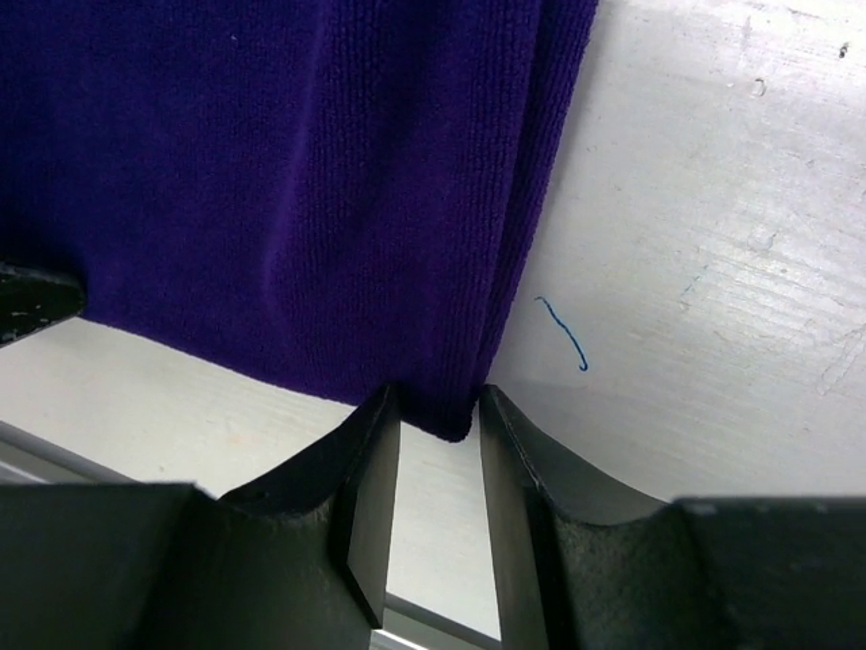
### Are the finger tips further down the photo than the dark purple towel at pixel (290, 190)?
yes

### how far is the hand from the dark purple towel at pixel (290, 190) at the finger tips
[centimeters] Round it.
7

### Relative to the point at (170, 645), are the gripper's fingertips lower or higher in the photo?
higher

